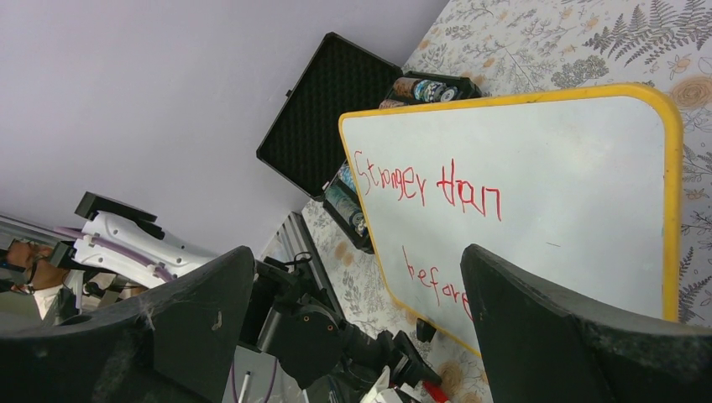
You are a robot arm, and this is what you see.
deeper object, the surface at (141, 64) vs the surface at (659, 245) = surface at (141, 64)
lens-to-surface at (478, 54) distance (metres) = 0.673
the surface at (640, 211) observed depth (metres) = 0.199
